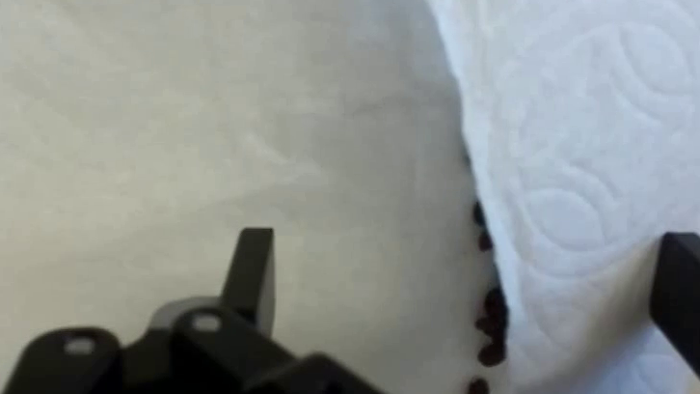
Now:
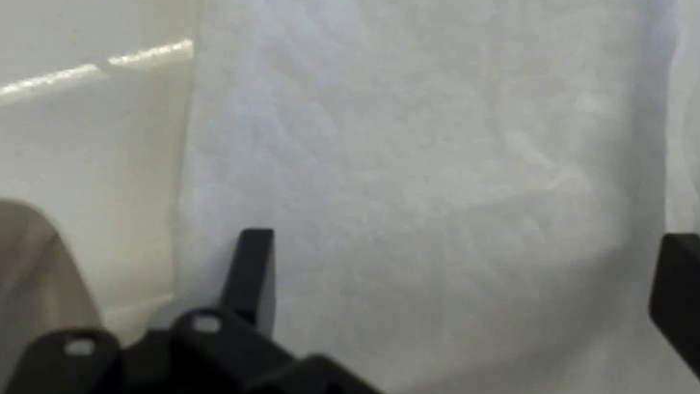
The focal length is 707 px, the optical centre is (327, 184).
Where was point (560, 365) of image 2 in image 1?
hidden
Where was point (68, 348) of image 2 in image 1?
on the gripper
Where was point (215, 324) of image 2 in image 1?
on the gripper
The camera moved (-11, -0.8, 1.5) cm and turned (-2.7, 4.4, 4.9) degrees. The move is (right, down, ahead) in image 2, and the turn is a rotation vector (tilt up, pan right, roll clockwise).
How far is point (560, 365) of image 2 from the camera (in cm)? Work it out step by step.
Same point in image 1: hidden, so can't triangulate
Estimated depth ~ 19.2 cm
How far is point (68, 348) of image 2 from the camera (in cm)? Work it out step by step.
Same point in image 1: it moves with the camera, so can't triangulate
Estimated depth ~ 10.5 cm
